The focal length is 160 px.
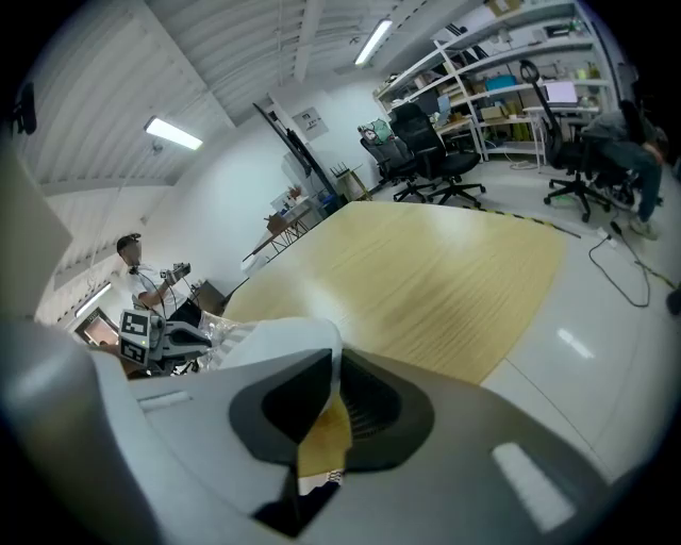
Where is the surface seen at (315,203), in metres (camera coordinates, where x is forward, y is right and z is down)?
(2.035, -0.311, -0.881)

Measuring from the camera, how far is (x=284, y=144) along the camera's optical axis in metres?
2.540

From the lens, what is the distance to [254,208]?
9.308 feet

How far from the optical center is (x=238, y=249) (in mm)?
3032

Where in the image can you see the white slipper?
(272, 340)

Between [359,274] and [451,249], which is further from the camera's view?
[359,274]

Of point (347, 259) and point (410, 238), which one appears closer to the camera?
point (410, 238)

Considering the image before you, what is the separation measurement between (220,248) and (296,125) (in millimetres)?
2858

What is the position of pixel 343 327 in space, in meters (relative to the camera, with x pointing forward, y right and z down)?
(0.183, 0.005, 0.067)

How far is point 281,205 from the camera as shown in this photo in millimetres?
2126

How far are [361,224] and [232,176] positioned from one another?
134.60 inches

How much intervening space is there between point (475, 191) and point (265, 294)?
7.184 ft

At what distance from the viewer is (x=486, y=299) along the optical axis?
11.0 cm

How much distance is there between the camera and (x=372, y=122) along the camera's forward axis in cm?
165.9

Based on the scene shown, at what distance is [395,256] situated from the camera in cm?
22.7

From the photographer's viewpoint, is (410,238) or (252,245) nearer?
(410,238)

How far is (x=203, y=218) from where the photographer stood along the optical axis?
259.9cm

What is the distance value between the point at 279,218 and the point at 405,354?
1.486m
